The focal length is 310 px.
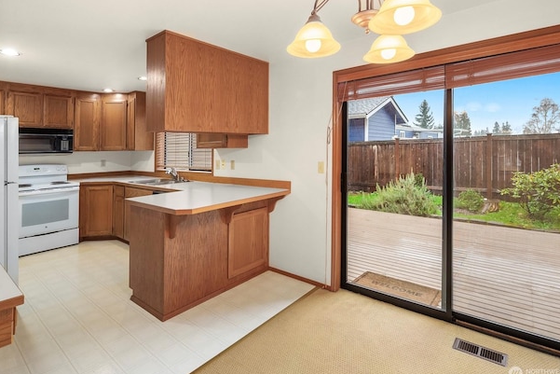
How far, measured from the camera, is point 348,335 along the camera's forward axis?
2.24 m

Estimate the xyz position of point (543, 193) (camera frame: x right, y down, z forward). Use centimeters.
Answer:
(177, 4, 210)

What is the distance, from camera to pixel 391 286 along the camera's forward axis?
9.35 ft

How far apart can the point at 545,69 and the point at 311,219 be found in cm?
208

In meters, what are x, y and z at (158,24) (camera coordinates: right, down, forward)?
(-0.93, -1.24, 2.41)

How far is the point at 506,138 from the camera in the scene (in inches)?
86.0

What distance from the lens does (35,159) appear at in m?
4.54

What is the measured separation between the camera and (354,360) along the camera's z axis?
77.5 inches

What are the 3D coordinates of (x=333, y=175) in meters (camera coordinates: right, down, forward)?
(0.50, -0.10, 2.95)

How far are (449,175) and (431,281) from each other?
915 mm

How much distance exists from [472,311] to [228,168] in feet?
9.42

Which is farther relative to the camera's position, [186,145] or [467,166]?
[186,145]

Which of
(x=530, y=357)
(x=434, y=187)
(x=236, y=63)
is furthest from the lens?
(x=236, y=63)

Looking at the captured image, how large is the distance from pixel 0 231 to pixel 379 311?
10.3 ft

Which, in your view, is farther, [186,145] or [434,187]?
[186,145]

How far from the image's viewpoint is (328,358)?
78.2 inches

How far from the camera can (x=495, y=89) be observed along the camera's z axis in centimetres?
223

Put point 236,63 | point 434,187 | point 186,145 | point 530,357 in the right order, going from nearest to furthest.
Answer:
1. point 530,357
2. point 434,187
3. point 236,63
4. point 186,145

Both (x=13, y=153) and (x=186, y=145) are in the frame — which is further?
(x=186, y=145)

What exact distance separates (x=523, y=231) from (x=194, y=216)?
2484 millimetres

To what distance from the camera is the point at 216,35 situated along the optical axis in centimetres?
266

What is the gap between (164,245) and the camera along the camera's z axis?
2.42 meters

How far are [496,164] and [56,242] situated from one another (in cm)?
498
